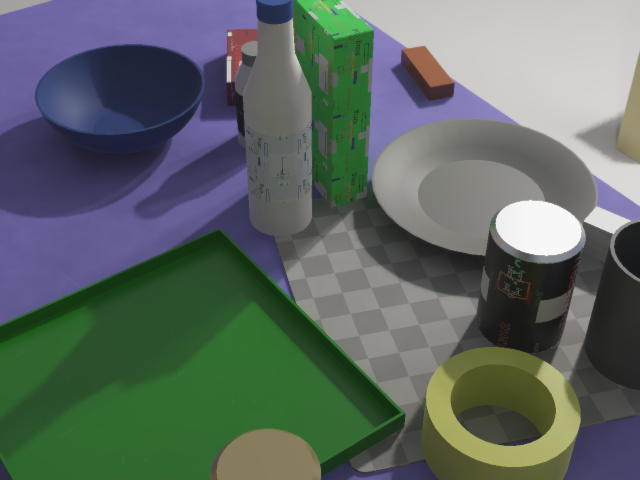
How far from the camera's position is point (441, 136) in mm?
1020

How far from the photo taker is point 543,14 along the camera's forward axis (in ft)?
10.377

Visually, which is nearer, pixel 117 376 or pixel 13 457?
pixel 13 457

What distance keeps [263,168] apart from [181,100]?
23.5 cm

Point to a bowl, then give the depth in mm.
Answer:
[121, 97], 1092 mm

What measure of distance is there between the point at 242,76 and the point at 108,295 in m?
0.269

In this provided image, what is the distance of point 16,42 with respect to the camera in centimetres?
120.1

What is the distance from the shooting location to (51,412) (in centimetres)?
76.1

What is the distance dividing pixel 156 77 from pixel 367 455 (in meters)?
0.540

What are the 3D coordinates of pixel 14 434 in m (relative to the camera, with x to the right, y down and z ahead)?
(-0.232, 0.148, 0.745)

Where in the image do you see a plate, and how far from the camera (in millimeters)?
(475, 179), 986 millimeters

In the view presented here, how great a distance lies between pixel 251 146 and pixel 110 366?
228 mm

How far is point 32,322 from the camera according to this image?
83.1 centimetres

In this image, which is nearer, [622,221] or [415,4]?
[622,221]

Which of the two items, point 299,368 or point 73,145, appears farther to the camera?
point 73,145

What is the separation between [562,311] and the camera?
0.788 meters

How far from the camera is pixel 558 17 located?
3148 millimetres

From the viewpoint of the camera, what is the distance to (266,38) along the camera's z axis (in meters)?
0.806

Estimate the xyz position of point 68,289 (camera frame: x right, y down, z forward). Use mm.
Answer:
(-224, 44, 873)
